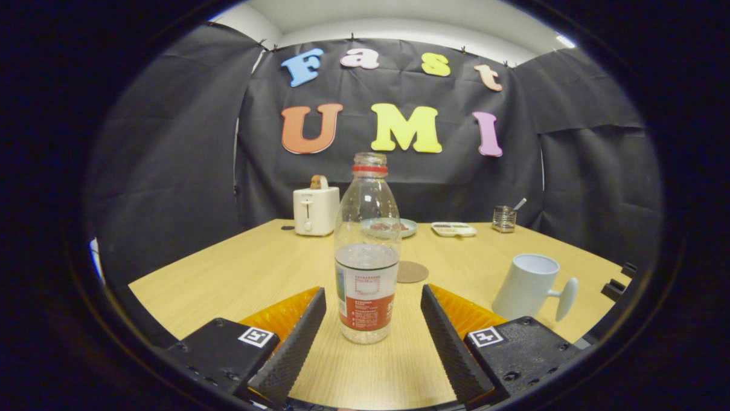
(1) From the camera, how far is the toaster at [314, 210]? Tell me briefly.
Solution: 60.6 centimeters, roughly.
(2) Estimate the extra distance from the camera to the surface at [457, 122] compared with the light wooden table at [253, 267]. Tell me briefly.
Solution: Looks like 47.8 centimeters.
(3) Estimate the depth separation of the round coaster at [412, 271] relative to the white cup at [527, 285]. Tell me briefly.
Solution: by 22.5 centimeters
(4) Range to the surface at [404, 126]? Answer in a sentence.
Solution: I'd estimate 86.4 centimeters.
(5) Tell me how far into the scene the surface at [285, 247] sits, measured from the camera. Answer in a sentence.
Solution: It's about 50.7 centimeters away.
(6) camera to the uncapped bottle at [368, 249] distance pls
Tell me briefly.
Solution: Estimated at 15.8 centimeters.
(7) Of the surface at [324, 204] and the surface at [524, 222], which is a longer way from the camera? Answer in a sentence.
Solution: The surface at [524, 222] is the farther one.
(8) Distance, the white cup at [527, 285] to the uncapped bottle at [368, 249]? Tell me briefly.
Solution: approx 22.3 centimeters
